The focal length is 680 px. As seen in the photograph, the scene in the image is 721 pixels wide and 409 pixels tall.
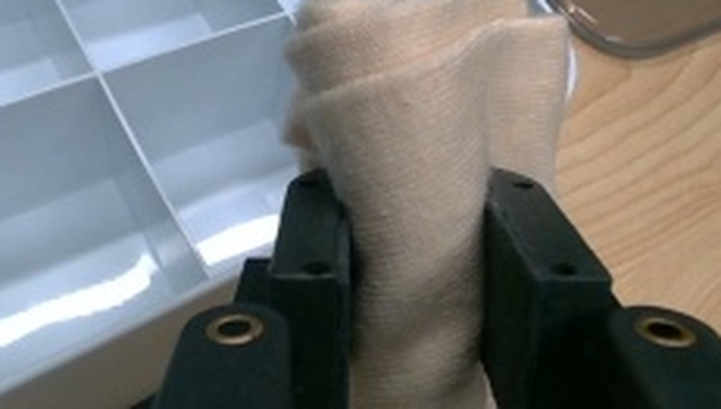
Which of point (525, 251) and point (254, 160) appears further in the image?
point (254, 160)

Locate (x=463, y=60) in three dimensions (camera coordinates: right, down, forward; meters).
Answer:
(0.013, -0.019, 0.088)

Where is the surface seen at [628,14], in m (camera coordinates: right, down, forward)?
(0.132, -0.094, 0.333)

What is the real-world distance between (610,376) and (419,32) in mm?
46

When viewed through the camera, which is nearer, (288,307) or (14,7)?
(288,307)

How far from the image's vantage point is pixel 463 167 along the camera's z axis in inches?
3.53

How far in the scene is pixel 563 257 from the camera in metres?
0.078

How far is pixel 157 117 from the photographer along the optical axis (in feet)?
0.702

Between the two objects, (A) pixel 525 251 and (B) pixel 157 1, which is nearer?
(A) pixel 525 251

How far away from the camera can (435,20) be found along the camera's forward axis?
0.088 meters

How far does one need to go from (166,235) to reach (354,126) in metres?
0.116

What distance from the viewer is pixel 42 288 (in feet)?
0.672

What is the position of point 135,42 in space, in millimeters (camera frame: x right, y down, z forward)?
(-87, -63, 259)

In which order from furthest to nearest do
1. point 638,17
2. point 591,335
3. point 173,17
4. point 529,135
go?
point 638,17, point 173,17, point 529,135, point 591,335

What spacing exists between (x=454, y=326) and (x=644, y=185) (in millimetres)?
219

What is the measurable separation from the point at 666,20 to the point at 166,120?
0.831 feet

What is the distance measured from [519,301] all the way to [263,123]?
18.8cm

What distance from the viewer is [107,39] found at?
256 millimetres

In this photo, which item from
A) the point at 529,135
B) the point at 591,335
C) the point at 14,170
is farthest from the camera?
the point at 14,170

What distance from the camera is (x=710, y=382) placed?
6.2 centimetres

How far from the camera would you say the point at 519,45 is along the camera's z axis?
0.099 metres

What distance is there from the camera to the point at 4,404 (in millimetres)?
127
